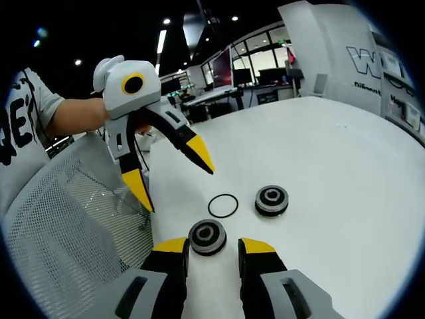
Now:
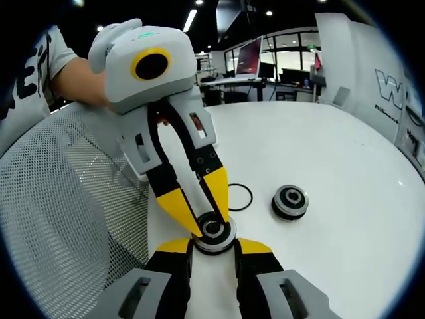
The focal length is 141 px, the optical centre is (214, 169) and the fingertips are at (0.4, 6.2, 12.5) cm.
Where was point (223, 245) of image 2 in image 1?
[215, 246]
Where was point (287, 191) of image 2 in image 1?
[266, 191]
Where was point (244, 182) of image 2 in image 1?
[228, 191]
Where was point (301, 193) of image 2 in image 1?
[279, 190]
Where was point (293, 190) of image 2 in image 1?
[271, 189]
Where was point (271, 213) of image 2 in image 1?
[256, 213]
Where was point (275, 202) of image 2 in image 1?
[257, 203]
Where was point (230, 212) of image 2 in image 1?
[218, 218]
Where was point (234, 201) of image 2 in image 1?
[222, 209]
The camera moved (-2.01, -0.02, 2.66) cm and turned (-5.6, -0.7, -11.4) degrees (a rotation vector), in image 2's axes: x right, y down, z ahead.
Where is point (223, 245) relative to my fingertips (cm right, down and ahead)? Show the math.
Match in image 1: (215, 246)
Lens distortion: too large to triangulate
Depth by eye ≈ 10.6 cm
Right of the camera ≈ 0.8 cm
Down from the camera ≈ 6.4 cm
Offset = (right, down, depth) − fingertips = (0.8, 6.4, 10.6) − (0.4, 6.2, 12.5) = (0.4, 0.2, -1.9) cm
Is that point where the fingertips would close? yes
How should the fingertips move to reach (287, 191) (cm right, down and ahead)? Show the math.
Match in image 1: (266, 191)
Lens distortion: too large to triangulate
Depth by eye ≈ 14.0 cm
Right of the camera ≈ 8.2 cm
Down from the camera ≈ 2.4 cm
Offset = (right, down, depth) − fingertips = (8.2, 2.4, 14.0) − (0.4, 6.2, 12.5) = (7.8, -3.8, 1.5) cm
Is that point where the fingertips would close? no
